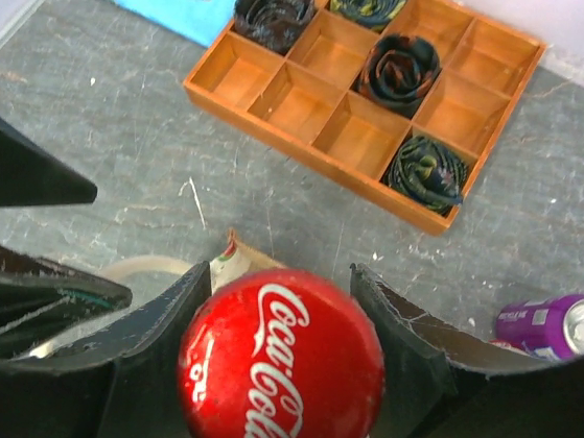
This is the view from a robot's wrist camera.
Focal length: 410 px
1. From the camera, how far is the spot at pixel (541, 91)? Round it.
The range from the camera to the spot at pixel (541, 91) is 52 centimetres.
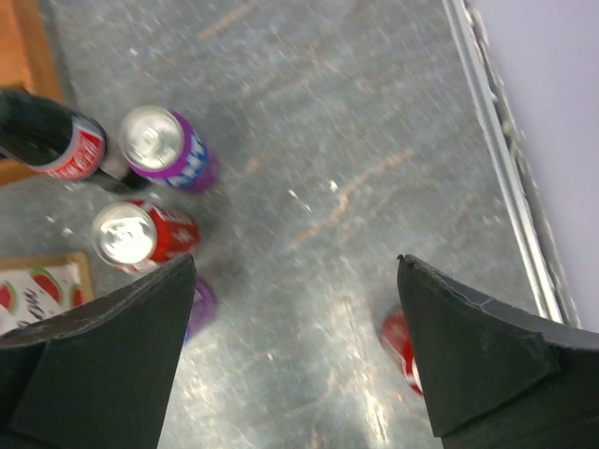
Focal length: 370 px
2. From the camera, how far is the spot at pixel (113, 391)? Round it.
The range from the camera to the spot at pixel (113, 391) is 8 centimetres.
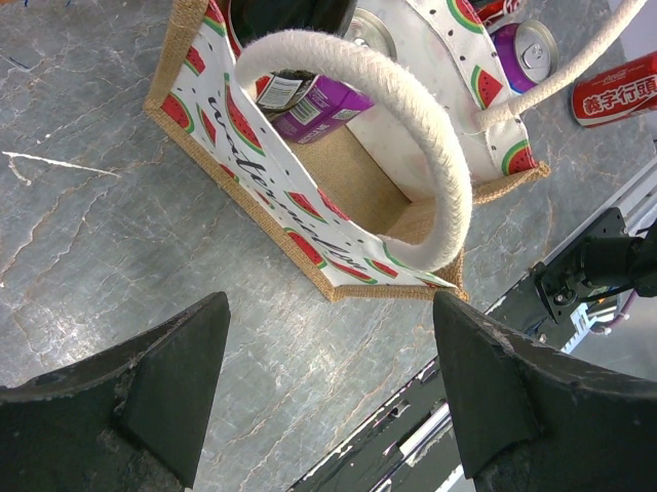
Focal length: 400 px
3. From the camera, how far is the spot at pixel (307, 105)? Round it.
The range from the camera to the spot at pixel (307, 105) is 27 centimetres.
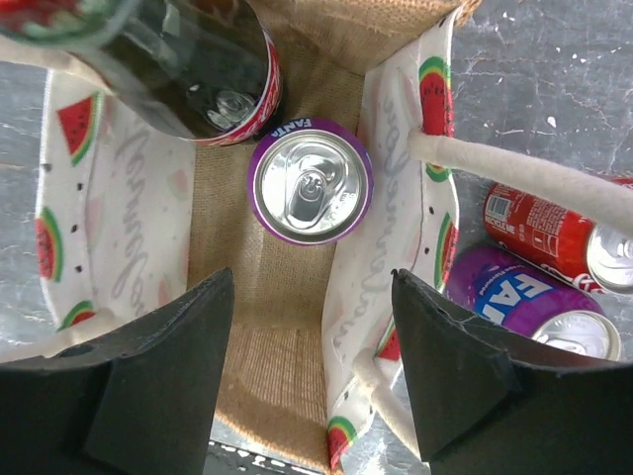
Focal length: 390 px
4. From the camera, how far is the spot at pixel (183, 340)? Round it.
The range from the camera to the spot at pixel (183, 340) is 9 centimetres.
